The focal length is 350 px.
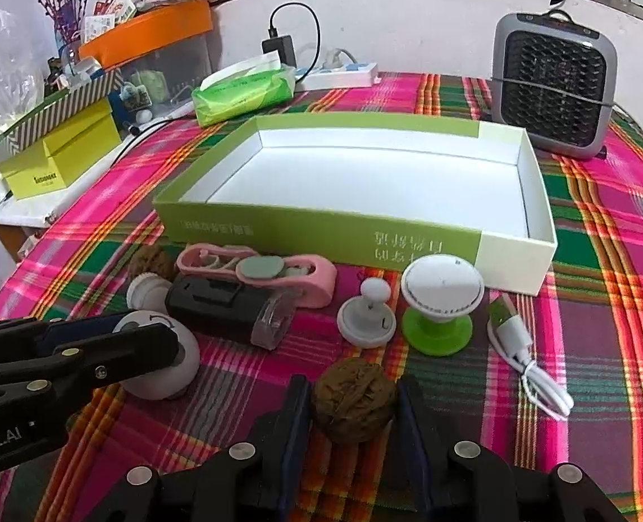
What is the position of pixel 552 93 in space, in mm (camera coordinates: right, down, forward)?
(196, -155, 227)

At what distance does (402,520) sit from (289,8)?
2.419 ft

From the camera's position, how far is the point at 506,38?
226mm

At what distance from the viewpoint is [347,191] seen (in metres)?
0.24

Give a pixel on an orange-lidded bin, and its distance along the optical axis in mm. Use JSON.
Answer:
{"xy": [156, 37], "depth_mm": 466}

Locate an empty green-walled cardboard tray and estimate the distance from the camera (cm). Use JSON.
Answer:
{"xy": [296, 228], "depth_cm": 18.2}

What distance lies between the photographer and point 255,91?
0.41 m

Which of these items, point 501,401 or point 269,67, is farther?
point 269,67

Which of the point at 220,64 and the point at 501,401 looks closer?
the point at 501,401

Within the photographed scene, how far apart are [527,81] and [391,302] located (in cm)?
24.3

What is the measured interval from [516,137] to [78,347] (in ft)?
0.99

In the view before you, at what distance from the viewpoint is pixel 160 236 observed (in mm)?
250

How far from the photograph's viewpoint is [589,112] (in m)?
0.21

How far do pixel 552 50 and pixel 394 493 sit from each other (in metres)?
0.33

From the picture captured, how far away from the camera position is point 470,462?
0.212 ft

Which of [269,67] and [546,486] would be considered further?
[269,67]

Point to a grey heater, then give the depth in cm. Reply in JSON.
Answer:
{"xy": [555, 85], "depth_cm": 22.1}

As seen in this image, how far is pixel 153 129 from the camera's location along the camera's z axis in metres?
0.50

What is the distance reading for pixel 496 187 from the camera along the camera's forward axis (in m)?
0.23

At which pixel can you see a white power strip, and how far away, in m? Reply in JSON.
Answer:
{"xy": [344, 76], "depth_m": 0.460}

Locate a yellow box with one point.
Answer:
[63, 158]

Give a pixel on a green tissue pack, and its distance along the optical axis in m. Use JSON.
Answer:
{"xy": [243, 93], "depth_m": 0.416}

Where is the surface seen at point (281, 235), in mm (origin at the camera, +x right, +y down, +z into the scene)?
(-22, -14, 191)
